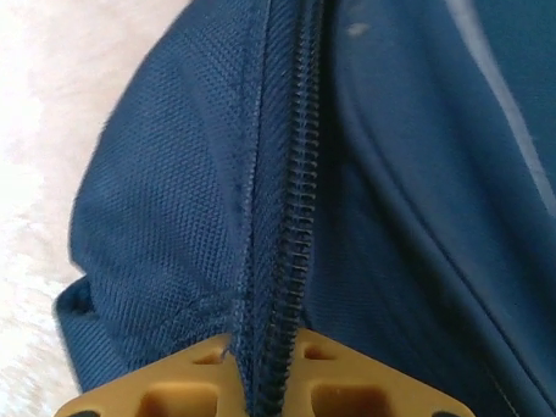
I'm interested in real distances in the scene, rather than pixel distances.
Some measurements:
Q1. Tell me how far it is between pixel 138,227 and pixel 473,96. Tell me briefly.
A1. Just about 12.1 cm.

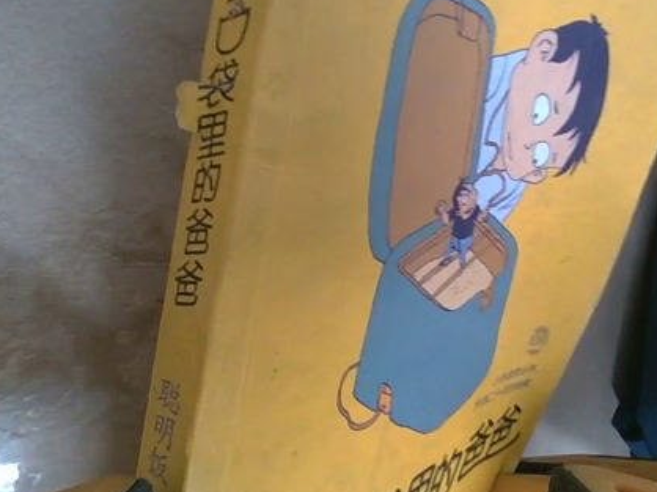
Q2. Tell me how far it is between pixel 631,165 and pixel 109,24. Tell me briefly.
A2. Just about 14.7 cm.

